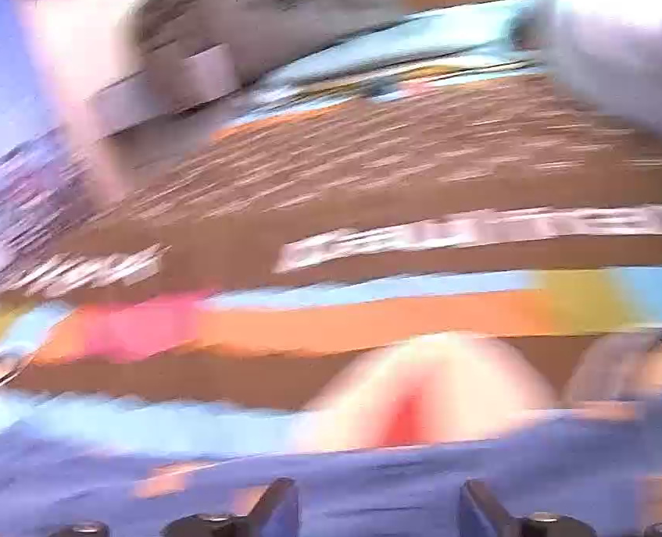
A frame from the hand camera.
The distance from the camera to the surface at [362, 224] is 0.539m.
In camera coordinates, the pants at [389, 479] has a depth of 0.240m.
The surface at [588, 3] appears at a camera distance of 0.813m.
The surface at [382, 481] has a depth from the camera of 0.240m.
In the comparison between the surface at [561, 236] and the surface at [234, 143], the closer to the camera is the surface at [561, 236].
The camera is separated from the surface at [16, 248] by 1.097m.
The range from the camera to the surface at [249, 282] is 0.490m.
